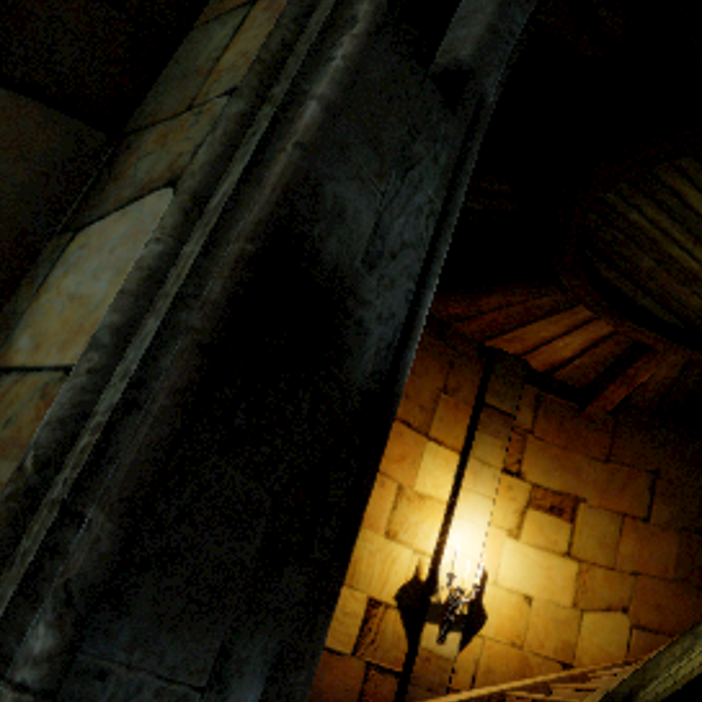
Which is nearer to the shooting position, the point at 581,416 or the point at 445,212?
the point at 445,212

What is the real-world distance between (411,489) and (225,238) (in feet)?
26.6

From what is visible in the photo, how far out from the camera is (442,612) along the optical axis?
921cm

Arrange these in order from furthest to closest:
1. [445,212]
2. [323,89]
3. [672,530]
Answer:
[672,530] > [445,212] > [323,89]

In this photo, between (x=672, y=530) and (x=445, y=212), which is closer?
(x=445, y=212)

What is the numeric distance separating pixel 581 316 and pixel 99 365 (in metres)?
8.08

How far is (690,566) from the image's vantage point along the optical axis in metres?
9.75

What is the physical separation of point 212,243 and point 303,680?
3.07 ft

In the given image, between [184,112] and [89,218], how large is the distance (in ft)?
1.30

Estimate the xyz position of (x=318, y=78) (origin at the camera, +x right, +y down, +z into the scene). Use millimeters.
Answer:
(-67, -614, 1848)

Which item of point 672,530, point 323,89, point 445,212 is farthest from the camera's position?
point 672,530

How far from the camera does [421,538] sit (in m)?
9.50

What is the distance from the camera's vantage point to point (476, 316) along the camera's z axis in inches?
387

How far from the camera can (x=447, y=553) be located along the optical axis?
31.0ft

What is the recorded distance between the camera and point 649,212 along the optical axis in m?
6.62

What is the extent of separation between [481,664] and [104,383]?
8.74 m

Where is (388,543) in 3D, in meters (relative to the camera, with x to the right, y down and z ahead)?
(0.45, 2.13, 9.28)

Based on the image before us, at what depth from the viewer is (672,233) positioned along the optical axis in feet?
22.2

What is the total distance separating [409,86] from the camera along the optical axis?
2.09 m

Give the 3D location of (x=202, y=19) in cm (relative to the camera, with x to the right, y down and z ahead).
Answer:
(-48, -110, 274)

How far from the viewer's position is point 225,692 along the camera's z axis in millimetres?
1634

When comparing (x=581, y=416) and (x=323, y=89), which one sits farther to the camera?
(x=581, y=416)

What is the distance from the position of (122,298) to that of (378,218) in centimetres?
66
